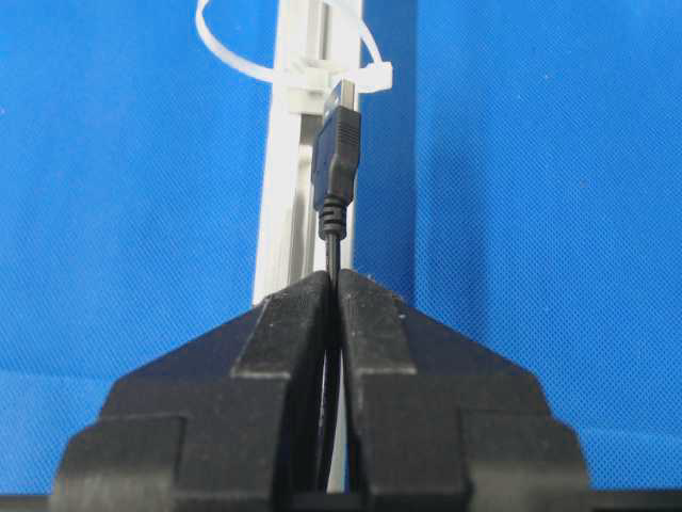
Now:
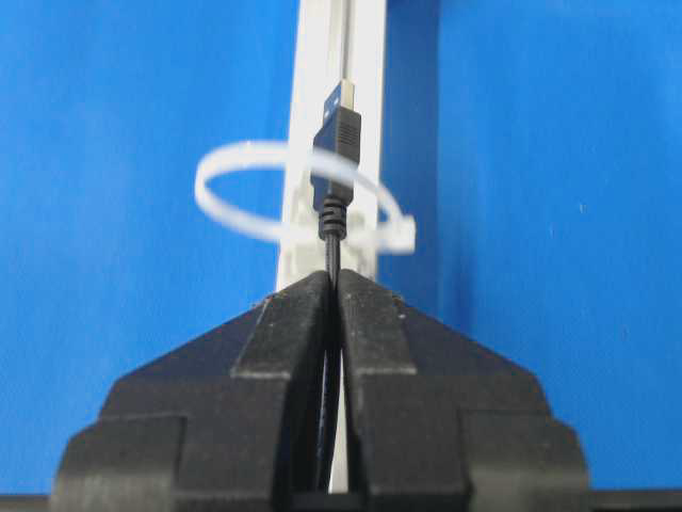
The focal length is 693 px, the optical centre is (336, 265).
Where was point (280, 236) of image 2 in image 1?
[273, 77]
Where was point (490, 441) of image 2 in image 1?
on the gripper
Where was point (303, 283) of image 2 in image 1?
on the gripper
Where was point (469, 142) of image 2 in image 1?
[445, 20]
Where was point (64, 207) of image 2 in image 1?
[79, 77]
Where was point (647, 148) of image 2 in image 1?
[606, 25]
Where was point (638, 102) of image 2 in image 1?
out of view
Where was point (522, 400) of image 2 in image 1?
on the gripper
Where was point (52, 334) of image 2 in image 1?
[71, 183]
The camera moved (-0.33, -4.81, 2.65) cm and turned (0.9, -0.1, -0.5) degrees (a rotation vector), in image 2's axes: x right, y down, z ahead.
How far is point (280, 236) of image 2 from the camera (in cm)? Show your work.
In image 1: (273, 77)
Lens distortion: small
Without the rotation = (273, 77) rotated by (-0.9, 0.1, 0.5) degrees = (276, 88)
Disparity in y = 88 − 236 = -148 px
Pixels from centre = 88 − 265 = -177 px
Depth = (focal length × move down − pixels from centre × move ahead) ÷ disparity = (693 × (-4.81) − (-177) × 2.65) ÷ (-148) = (-3333.33 − (-469.05)) ÷ (-148) = -2864.28 ÷ (-148) = 19.4 cm
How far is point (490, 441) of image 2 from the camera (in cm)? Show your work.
In image 1: it moves with the camera, so can't triangulate
Estimated depth ≈ 7.8 cm
